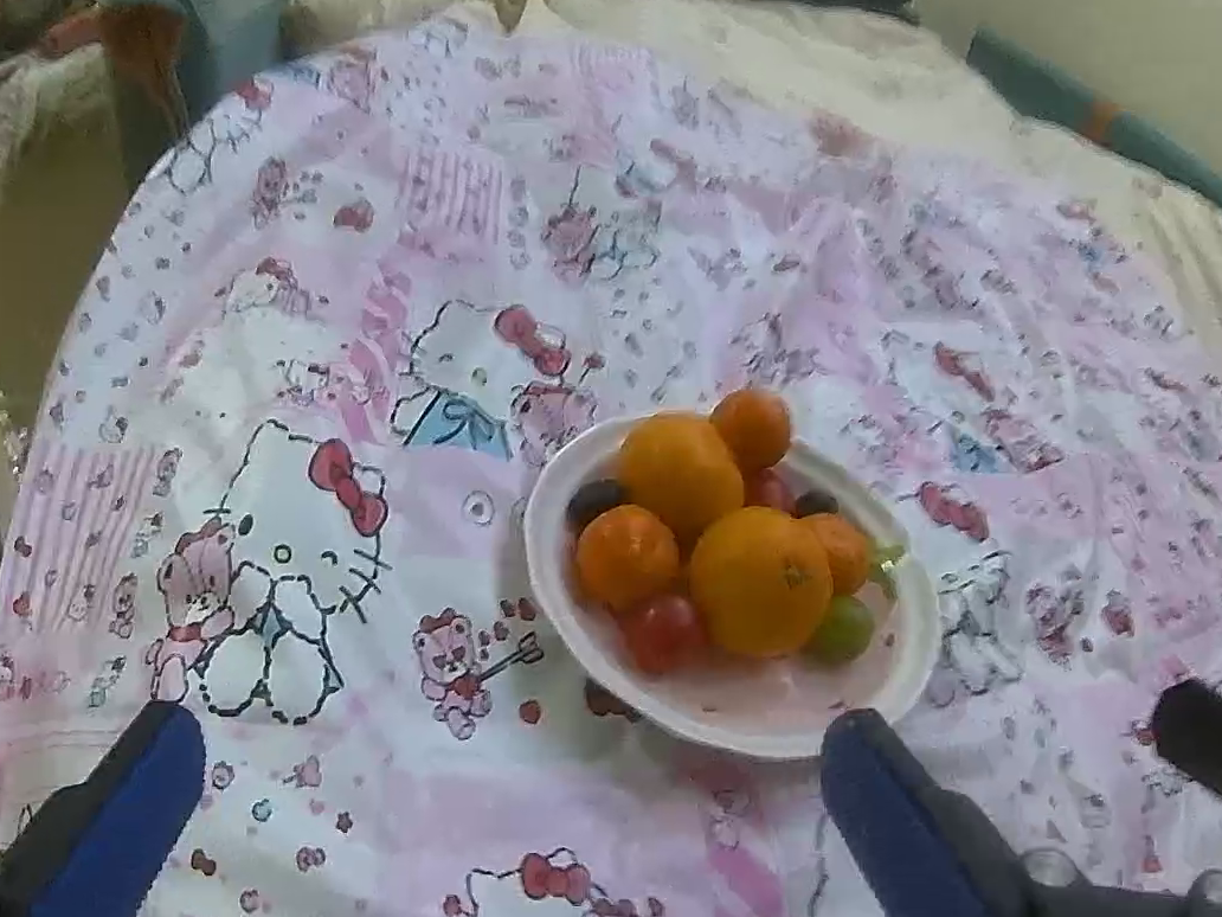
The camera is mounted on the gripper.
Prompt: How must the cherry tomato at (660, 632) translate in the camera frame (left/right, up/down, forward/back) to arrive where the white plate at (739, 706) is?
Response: 35 mm to the right / 32 mm down / 1 mm back

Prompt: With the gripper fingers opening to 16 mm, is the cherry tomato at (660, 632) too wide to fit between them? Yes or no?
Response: Yes

